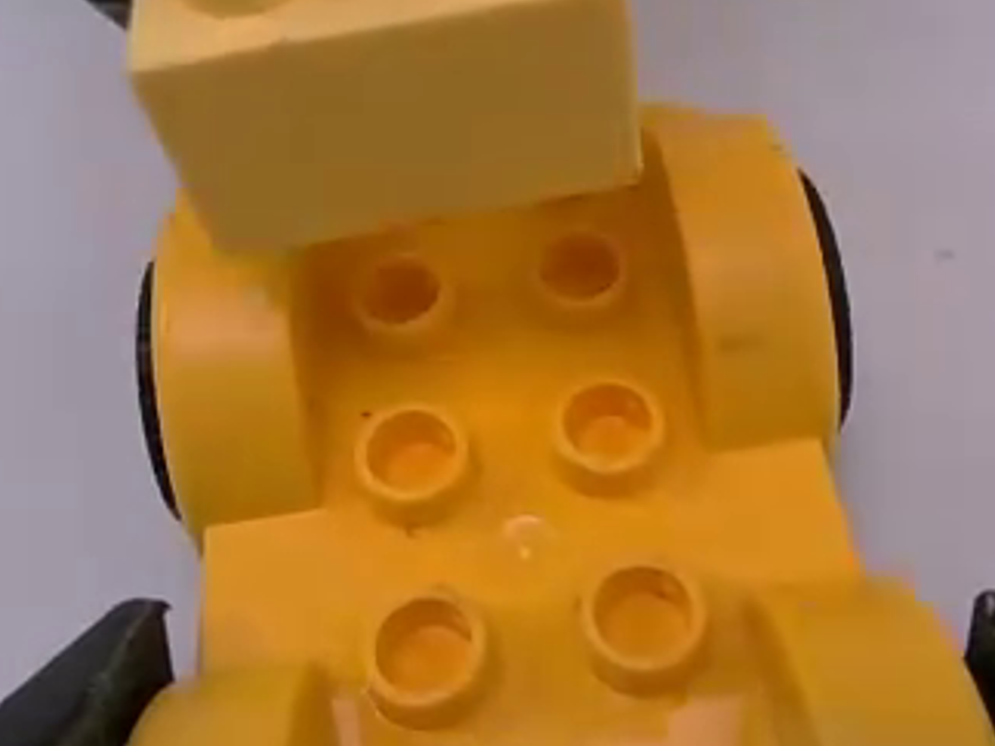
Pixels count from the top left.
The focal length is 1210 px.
offset from gripper axis to the wheeled yellow plastic chassis near x=519, y=504 = Left: 5 millimetres, up: 12 millimetres.
offset from gripper axis to the square yellow plastic block near x=405, y=103 = Left: 12 millimetres, up: 45 millimetres.
the wheeled yellow plastic chassis near x=519, y=504 camera range = 95 millimetres.
the square yellow plastic block near x=405, y=103 camera range = 82 millimetres.
